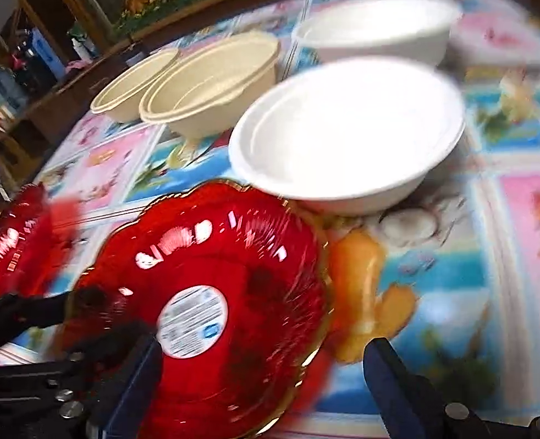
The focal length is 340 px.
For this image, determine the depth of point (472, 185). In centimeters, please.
About 17.0 centimeters
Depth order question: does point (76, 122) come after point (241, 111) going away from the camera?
Yes
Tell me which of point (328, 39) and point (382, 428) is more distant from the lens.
Point (328, 39)
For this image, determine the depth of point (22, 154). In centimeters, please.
About 183.9 centimeters
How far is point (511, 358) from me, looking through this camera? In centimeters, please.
About 10.7 centimeters
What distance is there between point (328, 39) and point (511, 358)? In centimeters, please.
About 32.0 centimeters
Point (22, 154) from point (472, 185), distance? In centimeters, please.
About 249.7 centimeters
